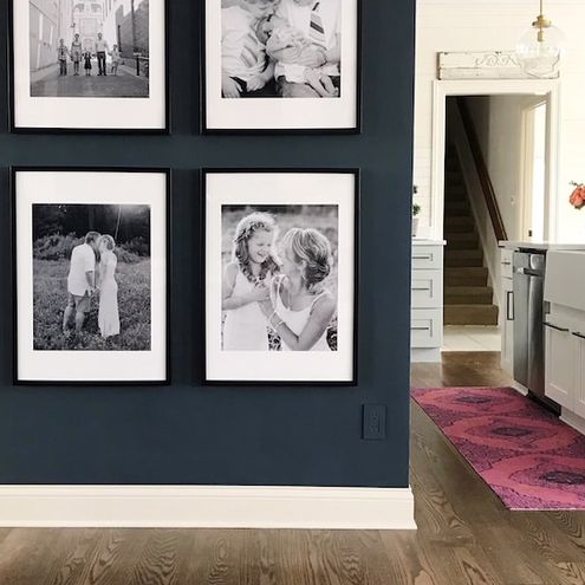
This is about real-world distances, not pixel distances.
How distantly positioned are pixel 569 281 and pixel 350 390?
72.1 inches

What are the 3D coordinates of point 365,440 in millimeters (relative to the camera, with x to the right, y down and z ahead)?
(255, 515, 3107)

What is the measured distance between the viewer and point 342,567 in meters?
2.72

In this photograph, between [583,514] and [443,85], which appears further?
[443,85]

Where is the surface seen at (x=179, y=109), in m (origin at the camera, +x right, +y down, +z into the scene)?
(-0.39, -0.63, 3.02)

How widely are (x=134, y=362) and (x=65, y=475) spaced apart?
0.48 metres

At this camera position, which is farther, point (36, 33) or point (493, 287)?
point (493, 287)

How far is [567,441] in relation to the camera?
14.3 ft

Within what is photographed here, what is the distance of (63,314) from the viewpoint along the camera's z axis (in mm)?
3030

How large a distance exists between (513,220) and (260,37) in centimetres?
717

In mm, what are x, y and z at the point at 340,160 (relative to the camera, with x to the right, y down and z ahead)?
(164, -451, 3031)

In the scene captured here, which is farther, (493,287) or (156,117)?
(493,287)

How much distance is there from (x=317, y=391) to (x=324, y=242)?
519 mm

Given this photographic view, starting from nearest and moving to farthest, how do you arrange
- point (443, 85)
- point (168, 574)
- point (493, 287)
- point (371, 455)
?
point (168, 574) < point (371, 455) < point (443, 85) < point (493, 287)

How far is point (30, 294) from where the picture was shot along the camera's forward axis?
3023 millimetres

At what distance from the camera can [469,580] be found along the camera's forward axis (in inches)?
104

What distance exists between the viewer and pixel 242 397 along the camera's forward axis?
10.1 ft

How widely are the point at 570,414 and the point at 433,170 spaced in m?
3.36

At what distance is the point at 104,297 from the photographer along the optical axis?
3026 mm

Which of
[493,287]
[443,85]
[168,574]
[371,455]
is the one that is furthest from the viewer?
[493,287]

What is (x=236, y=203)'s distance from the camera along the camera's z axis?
9.90 feet

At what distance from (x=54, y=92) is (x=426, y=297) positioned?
14.5 ft

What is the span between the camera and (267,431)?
310 cm
